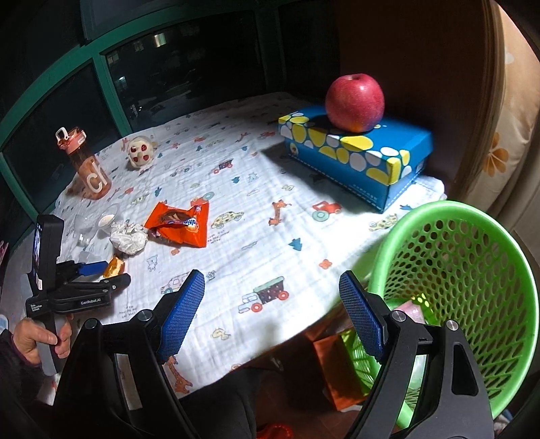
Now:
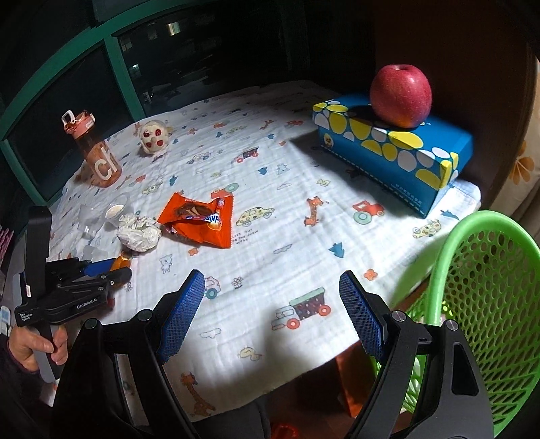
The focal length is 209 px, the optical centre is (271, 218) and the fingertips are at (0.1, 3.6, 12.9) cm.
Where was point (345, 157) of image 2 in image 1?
[309, 163]
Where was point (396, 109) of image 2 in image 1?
[346, 116]
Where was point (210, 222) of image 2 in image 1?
[188, 225]
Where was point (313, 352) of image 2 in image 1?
[273, 331]
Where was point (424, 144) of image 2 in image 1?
[374, 145]
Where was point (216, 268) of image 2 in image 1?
[194, 264]
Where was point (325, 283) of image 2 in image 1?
[285, 273]
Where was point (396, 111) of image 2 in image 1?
[346, 118]
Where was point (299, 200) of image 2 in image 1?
[265, 204]
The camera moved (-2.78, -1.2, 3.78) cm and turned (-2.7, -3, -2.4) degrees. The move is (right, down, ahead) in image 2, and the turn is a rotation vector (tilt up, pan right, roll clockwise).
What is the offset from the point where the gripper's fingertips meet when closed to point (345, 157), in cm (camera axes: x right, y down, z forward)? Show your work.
Match in image 1: (309, 163)
Lens distortion: too large to triangulate
Estimated depth ≈ 29.9 cm
Right of the camera ≈ 11.5 cm
Down from the camera ≈ -9.4 cm
Offset = (right, down, depth) - fingertips = (11.5, -9.4, 29.9) - (0.1, 3.6, 12.9) = (11.4, -13.0, 17.0) cm
Would closing now pinch that exact spot? no
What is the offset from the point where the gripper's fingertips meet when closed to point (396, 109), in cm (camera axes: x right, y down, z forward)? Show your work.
Match in image 1: (346, 116)
Lens distortion: too large to triangulate
Estimated depth ≈ 18.0 cm
Right of the camera ≈ 14.0 cm
Down from the camera ≈ -12.2 cm
Offset = (right, down, depth) - fingertips = (14.0, -12.2, 18.0) - (0.1, 3.6, 12.9) = (13.9, -15.8, 5.1) cm
Would closing now pinch that exact spot? no
